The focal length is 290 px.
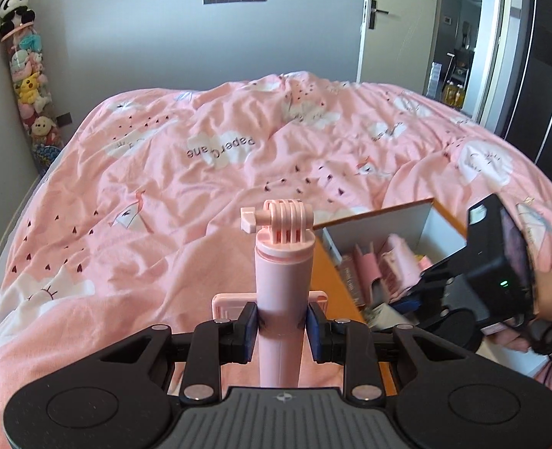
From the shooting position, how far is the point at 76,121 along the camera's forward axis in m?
1.688

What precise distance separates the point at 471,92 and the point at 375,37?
174.8cm

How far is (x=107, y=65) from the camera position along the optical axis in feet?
4.986

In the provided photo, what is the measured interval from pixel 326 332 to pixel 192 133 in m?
0.645

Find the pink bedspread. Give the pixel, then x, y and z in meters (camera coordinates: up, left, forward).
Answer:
(167, 176), at (0.104, 0.231, 0.576)

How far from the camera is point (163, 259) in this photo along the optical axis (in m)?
0.379

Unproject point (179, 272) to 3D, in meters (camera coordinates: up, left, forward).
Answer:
(-0.059, 0.122, 0.345)

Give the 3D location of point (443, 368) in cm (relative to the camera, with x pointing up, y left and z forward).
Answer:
(-3.8, -4.4, 5.9)

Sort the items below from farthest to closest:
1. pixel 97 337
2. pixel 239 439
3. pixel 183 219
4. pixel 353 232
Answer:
pixel 183 219 > pixel 353 232 > pixel 97 337 > pixel 239 439

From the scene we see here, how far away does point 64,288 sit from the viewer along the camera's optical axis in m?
0.329

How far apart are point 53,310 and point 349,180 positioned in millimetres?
552

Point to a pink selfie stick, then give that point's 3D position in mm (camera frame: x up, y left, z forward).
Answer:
[282, 291], at (-29, -3, 122)

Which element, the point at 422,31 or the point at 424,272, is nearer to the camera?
the point at 424,272

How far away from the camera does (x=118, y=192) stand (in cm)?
54.1

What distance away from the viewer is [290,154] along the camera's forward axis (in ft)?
2.133

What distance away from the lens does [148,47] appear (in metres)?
1.554

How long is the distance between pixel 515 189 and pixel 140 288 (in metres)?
0.777

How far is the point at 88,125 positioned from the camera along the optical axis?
2.719 feet

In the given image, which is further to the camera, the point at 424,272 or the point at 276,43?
the point at 276,43
